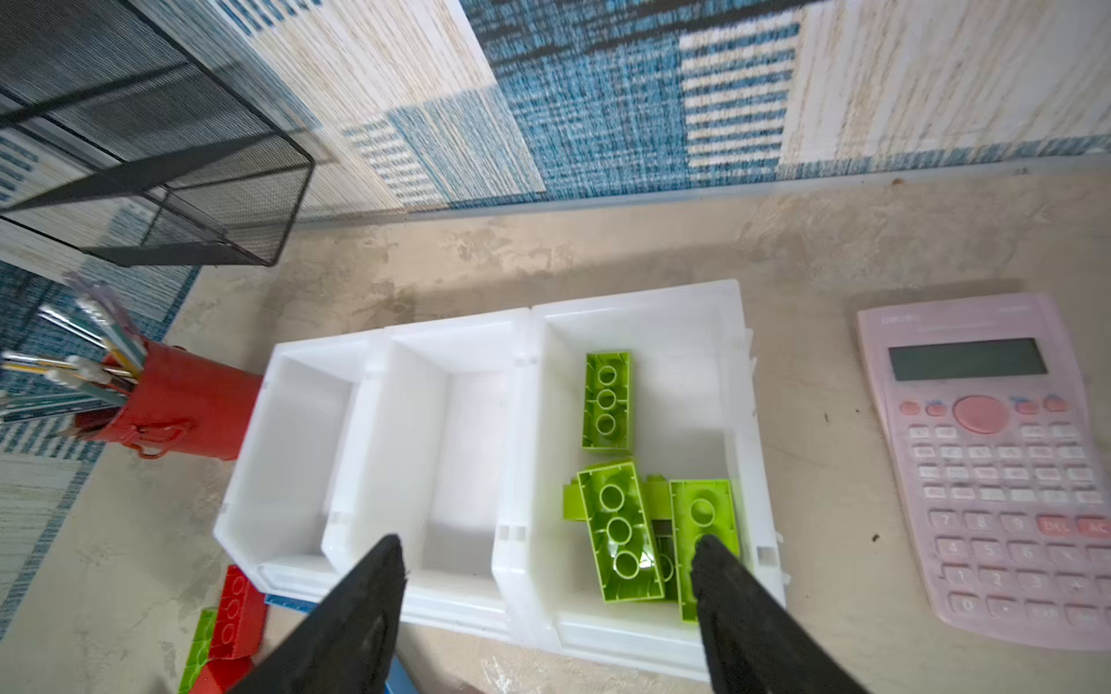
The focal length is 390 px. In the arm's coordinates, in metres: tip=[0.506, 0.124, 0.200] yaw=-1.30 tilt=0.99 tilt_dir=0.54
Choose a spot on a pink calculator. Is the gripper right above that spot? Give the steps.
Pink calculator: pixel (991, 456)
Where the gripper would land: (639, 560)
Gap right in the picture ≈ 0.172 m
Gap up in the picture ≈ 0.041 m
Picture right, in the arm's axes = (cos(yaw), sin(yaw)) = (cos(-1.30), sin(-1.30)) = (0.267, -0.964)
Picture up, in the arm's axes = (-sin(yaw), cos(yaw)) = (0.964, 0.267)
Move = gap right × picture right + gap up × picture up = 0.172 × (0.267, -0.964) + 0.041 × (0.964, 0.267) = (0.085, -0.155) m
Target = tip + move = (0.506, 0.124) + (0.085, -0.155) = (0.591, -0.031) m
Distance to move = √(0.085² + (-0.155)²) = 0.177 m
Lined up (within 0.02 m)? 0.177 ≥ 0.02, so no
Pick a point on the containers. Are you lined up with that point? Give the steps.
Containers: pixel (385, 432)
Where the gripper would land: (639, 560)
Gap right in the picture ≈ -0.163 m
Gap up in the picture ≈ 0.074 m
Picture right, in the arm's axes = (cos(yaw), sin(yaw)) = (cos(-1.30), sin(-1.30)) = (0.267, -0.964)
Picture up, in the arm's axes = (-sin(yaw), cos(yaw)) = (0.964, 0.267)
Move = gap right × picture right + gap up × picture up = -0.163 × (0.267, -0.964) + 0.074 × (0.964, 0.267) = (0.028, 0.177) m
Target = tip + move = (0.506, 0.124) + (0.028, 0.177) = (0.534, 0.301) m
Distance to move = √(0.028² + 0.177²) = 0.179 m
Lined up (within 0.02 m)? 0.179 ≥ 0.02, so no
